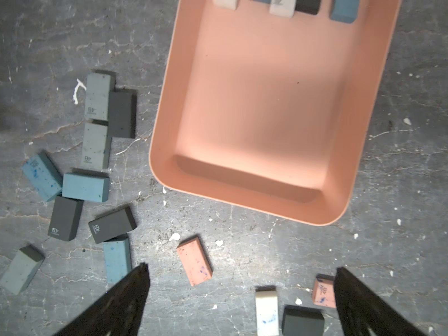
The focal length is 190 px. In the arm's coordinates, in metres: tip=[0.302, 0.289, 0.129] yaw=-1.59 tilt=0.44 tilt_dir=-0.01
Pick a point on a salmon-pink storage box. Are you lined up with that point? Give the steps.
Salmon-pink storage box: pixel (264, 101)
Going straight down, the gripper lands at: (246, 213)
Offset right in the image ≈ 0.020 m
Offset up in the image ≈ 0.115 m
Image right, in the arm's axes = (cos(yaw), sin(yaw)) = (cos(-1.59), sin(-1.59)) = (-0.019, -1.000)
Image up, in the arm's axes = (-sin(yaw), cos(yaw)) = (1.000, -0.019)
Move = offset right × image right + offset up × image up = 0.020 × (-0.019, -1.000) + 0.115 × (1.000, -0.019) = (0.115, -0.022) m
New position = tip + move = (0.302, 0.289) + (0.115, -0.022) = (0.417, 0.267) m
Distance to move = √(0.115² + (-0.022)²) = 0.117 m
Lined up (within 0.02 m)? 0.117 ≥ 0.02, so no
